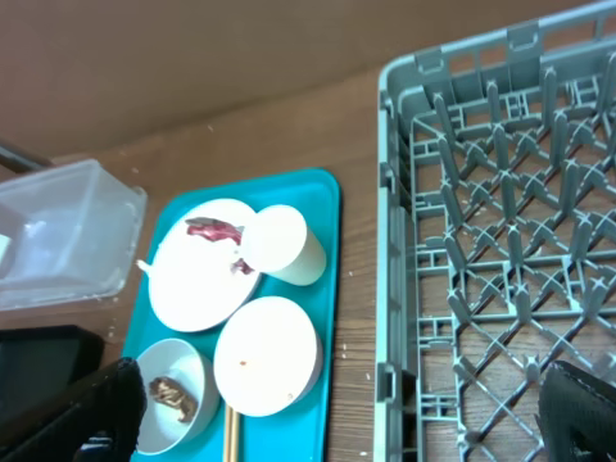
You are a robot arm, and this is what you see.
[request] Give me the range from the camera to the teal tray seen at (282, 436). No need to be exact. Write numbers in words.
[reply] four hundred thirty-one millimetres
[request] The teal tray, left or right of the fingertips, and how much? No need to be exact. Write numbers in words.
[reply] left: sixty-two millimetres
